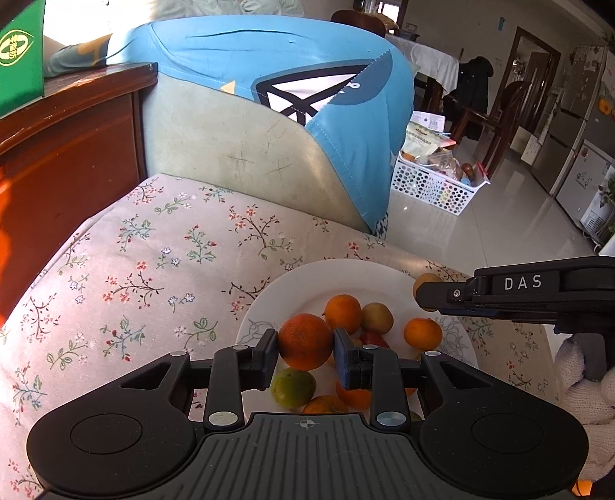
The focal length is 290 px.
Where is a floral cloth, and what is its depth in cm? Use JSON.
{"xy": [167, 269], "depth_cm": 24.8}
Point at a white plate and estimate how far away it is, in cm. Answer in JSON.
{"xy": [302, 290], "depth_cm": 24.6}
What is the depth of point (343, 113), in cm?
24.6
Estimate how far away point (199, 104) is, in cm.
27.6
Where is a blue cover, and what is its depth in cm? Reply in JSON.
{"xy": [355, 106], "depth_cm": 24.0}
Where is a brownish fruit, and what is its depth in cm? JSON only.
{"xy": [376, 316], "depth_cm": 22.2}
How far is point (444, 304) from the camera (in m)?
0.174
